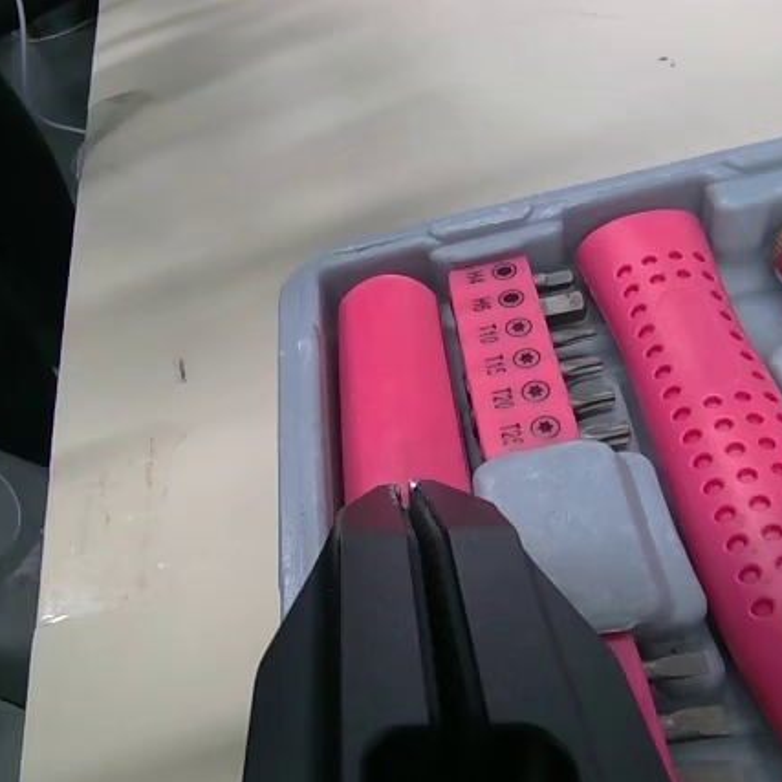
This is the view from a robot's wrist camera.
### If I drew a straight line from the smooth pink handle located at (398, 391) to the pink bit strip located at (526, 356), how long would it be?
2.4 centimeters

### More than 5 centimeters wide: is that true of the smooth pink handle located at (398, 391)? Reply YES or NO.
NO

